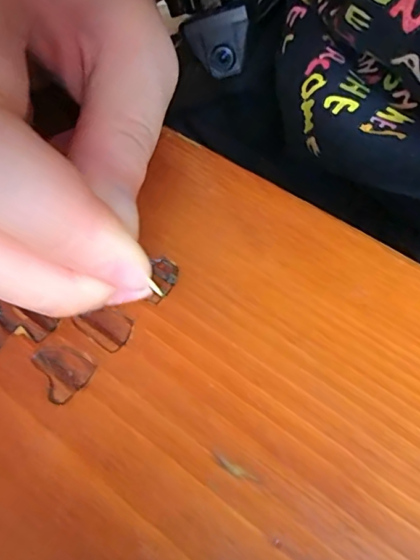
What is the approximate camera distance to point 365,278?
11.7 cm

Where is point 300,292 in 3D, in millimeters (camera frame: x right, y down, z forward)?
(24, 3, 114)

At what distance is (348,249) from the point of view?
121 millimetres

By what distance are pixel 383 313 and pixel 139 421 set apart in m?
0.07

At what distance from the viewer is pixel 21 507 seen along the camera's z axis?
0.288 ft

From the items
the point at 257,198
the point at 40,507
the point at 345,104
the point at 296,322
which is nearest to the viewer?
the point at 40,507

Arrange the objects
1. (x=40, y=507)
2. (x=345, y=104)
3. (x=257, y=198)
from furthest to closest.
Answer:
1. (x=345, y=104)
2. (x=257, y=198)
3. (x=40, y=507)

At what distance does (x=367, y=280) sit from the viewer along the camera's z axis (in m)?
0.12

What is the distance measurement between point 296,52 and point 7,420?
220 millimetres

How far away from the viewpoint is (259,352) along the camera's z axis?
0.11 metres

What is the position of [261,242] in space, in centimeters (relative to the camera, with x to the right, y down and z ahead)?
(1.4, -1.1, 12.2)

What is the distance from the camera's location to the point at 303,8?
0.23 meters

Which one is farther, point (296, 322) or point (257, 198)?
point (257, 198)

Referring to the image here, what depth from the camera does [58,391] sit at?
0.330 ft

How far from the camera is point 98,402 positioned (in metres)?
0.10

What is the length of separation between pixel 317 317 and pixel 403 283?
0.03 meters

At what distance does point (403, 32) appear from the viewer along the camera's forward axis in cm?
15.1

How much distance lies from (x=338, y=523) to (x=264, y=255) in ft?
0.21

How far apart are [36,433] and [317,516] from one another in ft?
0.20

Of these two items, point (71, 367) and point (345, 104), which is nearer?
point (71, 367)

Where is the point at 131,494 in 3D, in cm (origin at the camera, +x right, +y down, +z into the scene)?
(-1.6, 4.4, 9.0)

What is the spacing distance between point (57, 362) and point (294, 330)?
5.8cm
